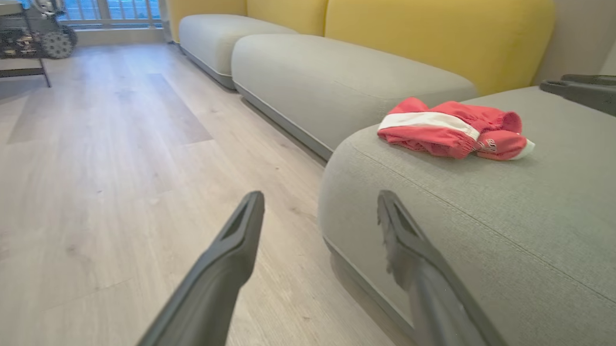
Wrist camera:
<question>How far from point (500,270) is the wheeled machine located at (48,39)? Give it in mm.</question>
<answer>It comes to 3164 millimetres.</answer>
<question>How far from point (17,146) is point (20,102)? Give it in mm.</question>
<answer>It comes to 585 millimetres.</answer>
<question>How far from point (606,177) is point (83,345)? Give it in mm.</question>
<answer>It comes to 939 millimetres.</answer>
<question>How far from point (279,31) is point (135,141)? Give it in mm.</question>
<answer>It comes to 1027 millimetres.</answer>
